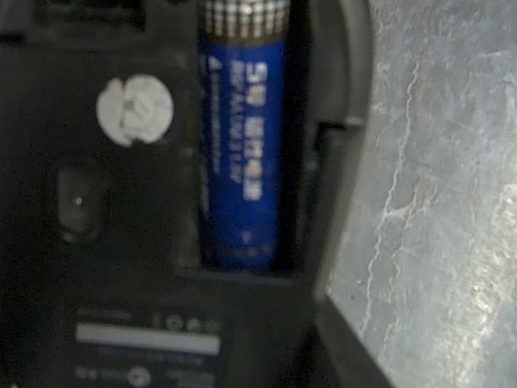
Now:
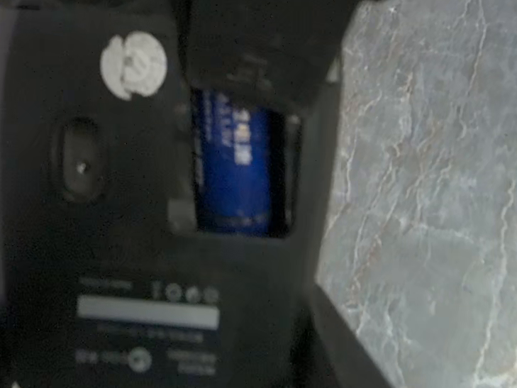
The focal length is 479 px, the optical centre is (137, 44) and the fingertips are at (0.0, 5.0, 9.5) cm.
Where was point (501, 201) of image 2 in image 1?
[407, 79]
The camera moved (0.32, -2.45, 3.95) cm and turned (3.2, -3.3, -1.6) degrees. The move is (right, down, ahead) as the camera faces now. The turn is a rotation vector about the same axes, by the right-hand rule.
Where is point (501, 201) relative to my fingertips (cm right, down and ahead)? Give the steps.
Same point in image 1: (407, 79)
Lens distortion: small, but non-square pixels can throw off triangulation
Depth by eye ≈ 18.7 cm
Right of the camera ≈ 14.2 cm
Down from the camera ≈ 5.8 cm
From the fingertips = (right, down, depth) - fingertips = (14.2, 5.8, 18.7) - (0.0, 5.0, 9.5) = (14.2, 0.8, 9.2) cm
Between the fingers? no
